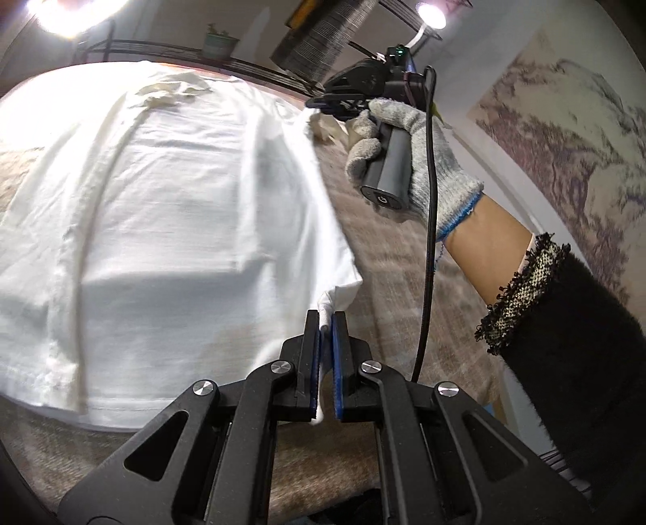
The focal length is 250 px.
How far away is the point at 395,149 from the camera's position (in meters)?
0.192

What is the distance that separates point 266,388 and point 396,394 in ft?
0.132

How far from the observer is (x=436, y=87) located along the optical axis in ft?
3.724

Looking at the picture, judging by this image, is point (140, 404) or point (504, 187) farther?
point (504, 187)

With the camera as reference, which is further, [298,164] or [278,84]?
[278,84]

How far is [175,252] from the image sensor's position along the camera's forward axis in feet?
0.450

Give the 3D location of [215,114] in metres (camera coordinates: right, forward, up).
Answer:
(-0.137, 0.258, 0.180)

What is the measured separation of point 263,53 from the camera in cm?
99.3

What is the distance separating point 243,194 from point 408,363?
20.2 cm

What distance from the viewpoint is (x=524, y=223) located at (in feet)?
2.551

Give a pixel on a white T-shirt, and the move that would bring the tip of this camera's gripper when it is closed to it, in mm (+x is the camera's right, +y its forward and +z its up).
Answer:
(169, 225), offset (-105, 15, 55)

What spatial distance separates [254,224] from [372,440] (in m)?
0.181

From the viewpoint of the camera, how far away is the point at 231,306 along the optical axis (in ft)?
0.456

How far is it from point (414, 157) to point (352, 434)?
0.709 feet

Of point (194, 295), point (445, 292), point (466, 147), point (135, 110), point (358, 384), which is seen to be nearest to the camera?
point (358, 384)

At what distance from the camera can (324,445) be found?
0.117m

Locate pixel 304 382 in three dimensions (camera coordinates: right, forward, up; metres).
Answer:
(-0.007, 0.075, -0.042)

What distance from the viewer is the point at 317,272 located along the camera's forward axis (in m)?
0.188
